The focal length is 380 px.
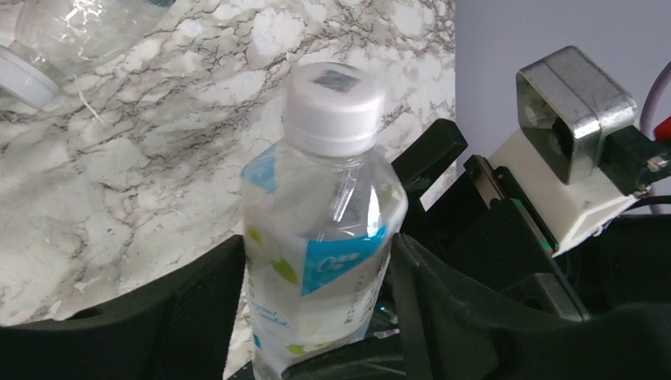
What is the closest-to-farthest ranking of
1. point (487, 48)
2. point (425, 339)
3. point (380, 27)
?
point (425, 339) < point (380, 27) < point (487, 48)

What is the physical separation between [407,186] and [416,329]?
0.338ft

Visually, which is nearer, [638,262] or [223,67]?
[638,262]

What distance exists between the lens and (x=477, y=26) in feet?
2.136

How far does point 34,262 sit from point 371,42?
1.367 ft

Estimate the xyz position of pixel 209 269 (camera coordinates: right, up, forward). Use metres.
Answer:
(-0.035, -0.022, 0.105)

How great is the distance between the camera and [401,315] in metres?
0.130

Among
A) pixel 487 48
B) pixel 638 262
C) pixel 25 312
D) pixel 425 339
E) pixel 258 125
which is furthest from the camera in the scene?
pixel 487 48

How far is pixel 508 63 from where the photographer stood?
0.641 metres

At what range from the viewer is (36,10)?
237 millimetres

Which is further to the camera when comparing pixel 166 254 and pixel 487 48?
pixel 487 48

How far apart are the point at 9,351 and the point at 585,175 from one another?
0.181 m

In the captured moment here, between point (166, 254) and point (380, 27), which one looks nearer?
point (166, 254)

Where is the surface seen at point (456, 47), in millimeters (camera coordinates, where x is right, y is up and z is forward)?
(221, 260, 684)

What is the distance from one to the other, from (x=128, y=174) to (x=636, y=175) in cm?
31.6

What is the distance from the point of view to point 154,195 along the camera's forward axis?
31.2 centimetres

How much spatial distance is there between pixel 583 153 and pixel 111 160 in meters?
0.300

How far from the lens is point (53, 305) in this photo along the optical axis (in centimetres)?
27.1

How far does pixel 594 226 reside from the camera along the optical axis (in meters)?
0.159

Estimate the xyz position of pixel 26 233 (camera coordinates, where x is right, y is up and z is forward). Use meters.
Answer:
(-0.211, -0.030, 0.253)

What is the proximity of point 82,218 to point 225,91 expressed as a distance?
157 mm

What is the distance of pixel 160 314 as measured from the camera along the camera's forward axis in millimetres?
76

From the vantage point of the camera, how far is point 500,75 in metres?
0.657
